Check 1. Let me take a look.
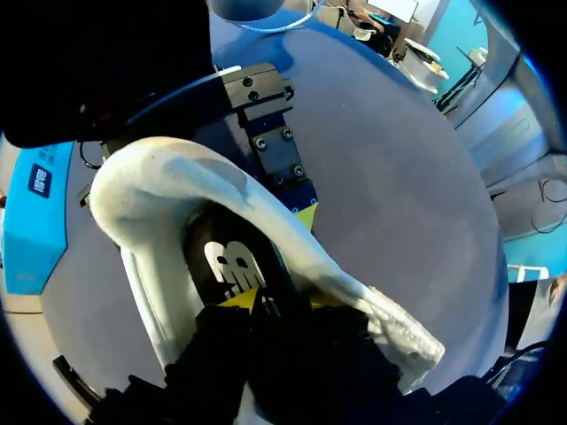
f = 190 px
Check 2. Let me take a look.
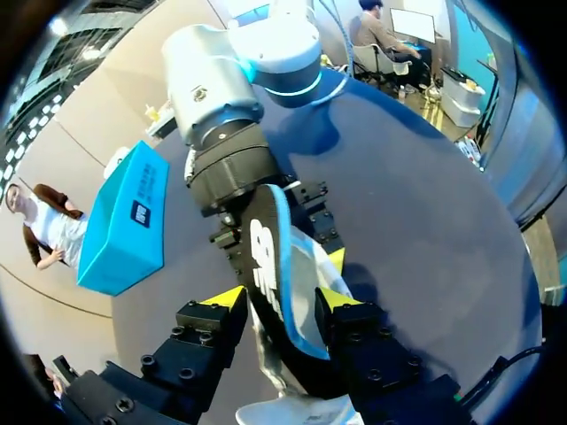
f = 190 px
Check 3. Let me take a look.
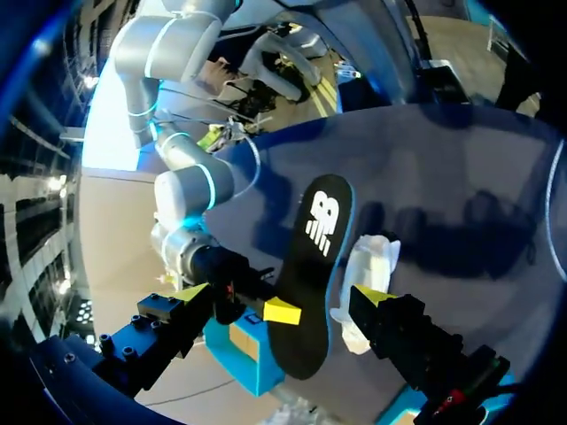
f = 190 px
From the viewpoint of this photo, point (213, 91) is 149.5 cm away.
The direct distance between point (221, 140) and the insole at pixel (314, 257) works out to 151.6 cm.
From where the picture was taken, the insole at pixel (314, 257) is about 17.7 cm away.
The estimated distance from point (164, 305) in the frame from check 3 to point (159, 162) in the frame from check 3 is 211.3 cm.
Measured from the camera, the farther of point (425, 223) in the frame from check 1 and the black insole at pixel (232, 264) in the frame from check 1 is point (425, 223) in the frame from check 1.
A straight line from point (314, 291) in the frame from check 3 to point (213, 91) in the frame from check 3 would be 201.2 cm long.
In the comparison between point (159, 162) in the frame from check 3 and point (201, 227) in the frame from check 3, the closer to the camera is point (201, 227) in the frame from check 3.
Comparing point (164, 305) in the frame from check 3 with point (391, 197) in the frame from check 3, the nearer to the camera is point (164, 305) in the frame from check 3.
